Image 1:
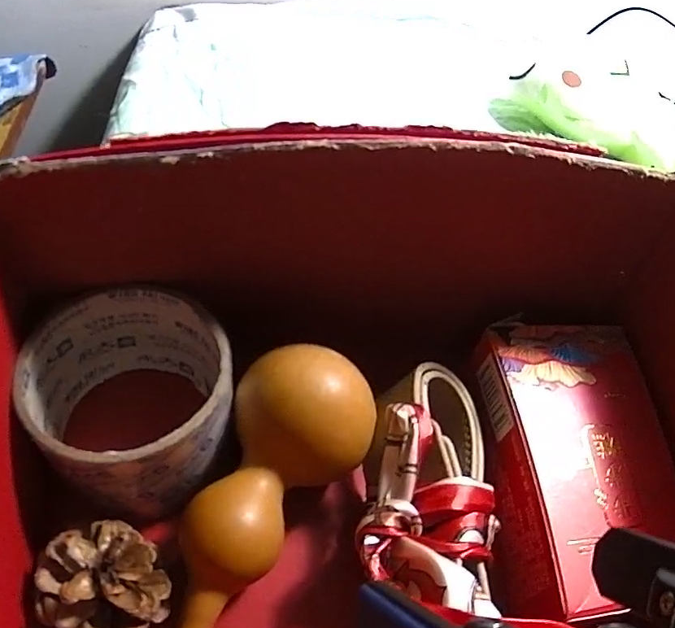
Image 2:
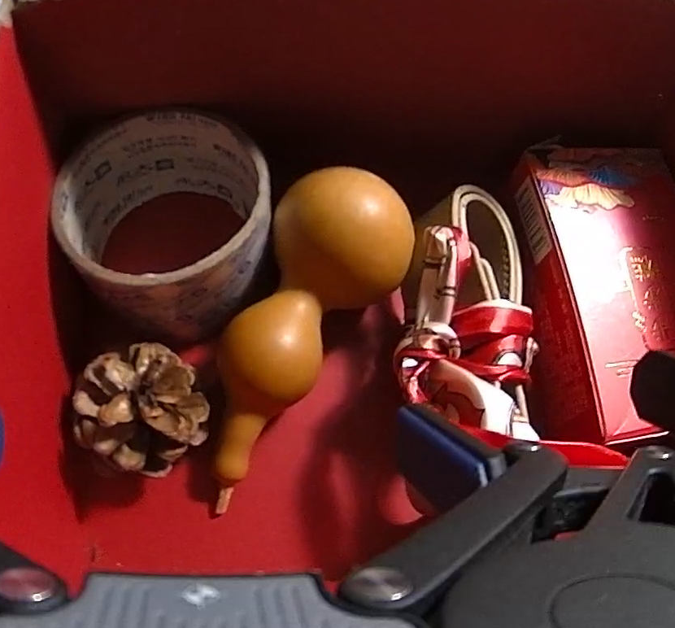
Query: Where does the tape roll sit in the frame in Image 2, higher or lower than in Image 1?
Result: higher
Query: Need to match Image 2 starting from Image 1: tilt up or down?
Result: down
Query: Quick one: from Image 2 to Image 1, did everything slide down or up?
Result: down
